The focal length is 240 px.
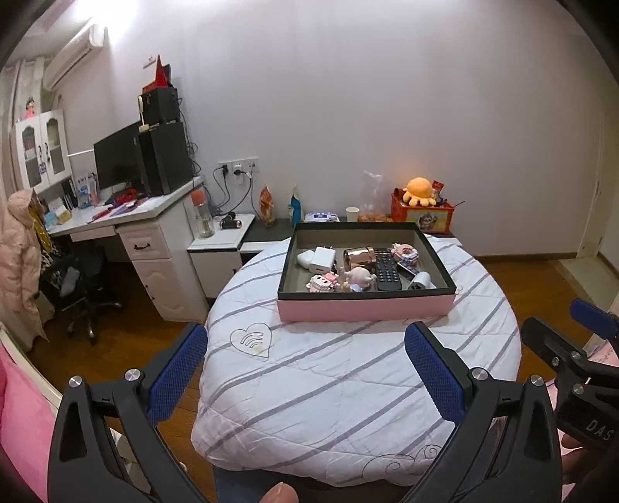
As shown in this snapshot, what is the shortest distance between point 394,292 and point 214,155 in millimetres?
1328

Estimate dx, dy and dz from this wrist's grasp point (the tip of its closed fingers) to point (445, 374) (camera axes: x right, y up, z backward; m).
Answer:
(0.052, -0.009, 0.063)

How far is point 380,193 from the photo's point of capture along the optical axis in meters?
1.230

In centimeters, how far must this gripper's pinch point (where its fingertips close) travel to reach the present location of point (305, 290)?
29.2

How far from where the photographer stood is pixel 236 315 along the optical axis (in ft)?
1.235

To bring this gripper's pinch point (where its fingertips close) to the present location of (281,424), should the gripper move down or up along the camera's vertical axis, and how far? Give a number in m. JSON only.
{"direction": "down", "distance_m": 0.162}

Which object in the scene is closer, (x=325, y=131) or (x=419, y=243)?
(x=419, y=243)

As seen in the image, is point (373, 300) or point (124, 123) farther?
point (124, 123)

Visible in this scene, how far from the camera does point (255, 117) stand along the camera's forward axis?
114.3cm

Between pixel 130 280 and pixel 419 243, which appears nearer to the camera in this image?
pixel 419 243

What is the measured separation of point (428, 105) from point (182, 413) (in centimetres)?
203.4

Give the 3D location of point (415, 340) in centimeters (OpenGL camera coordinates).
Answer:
(5.1, -3.9, -9.5)

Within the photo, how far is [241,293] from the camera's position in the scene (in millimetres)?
425

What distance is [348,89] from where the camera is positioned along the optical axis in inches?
40.59

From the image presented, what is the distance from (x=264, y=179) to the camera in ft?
4.389

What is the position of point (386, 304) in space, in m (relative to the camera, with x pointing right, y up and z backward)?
(0.123, -0.074, -0.334)

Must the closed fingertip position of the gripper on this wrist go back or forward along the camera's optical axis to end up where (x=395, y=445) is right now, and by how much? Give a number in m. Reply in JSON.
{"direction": "forward", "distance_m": 0.054}

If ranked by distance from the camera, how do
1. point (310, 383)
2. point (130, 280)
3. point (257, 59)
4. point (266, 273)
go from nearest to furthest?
point (310, 383)
point (266, 273)
point (257, 59)
point (130, 280)

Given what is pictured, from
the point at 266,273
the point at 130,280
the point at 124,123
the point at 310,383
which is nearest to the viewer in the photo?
the point at 310,383

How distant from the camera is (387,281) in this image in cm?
39.6

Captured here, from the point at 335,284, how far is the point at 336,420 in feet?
0.759

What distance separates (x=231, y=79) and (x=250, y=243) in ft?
3.083

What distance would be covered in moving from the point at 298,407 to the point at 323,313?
0.487ft

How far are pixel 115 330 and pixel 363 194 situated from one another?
1.861m

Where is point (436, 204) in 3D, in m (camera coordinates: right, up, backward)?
(0.735, 0.278, -1.149)

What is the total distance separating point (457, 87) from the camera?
0.920 metres

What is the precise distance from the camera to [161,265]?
104.5 centimetres
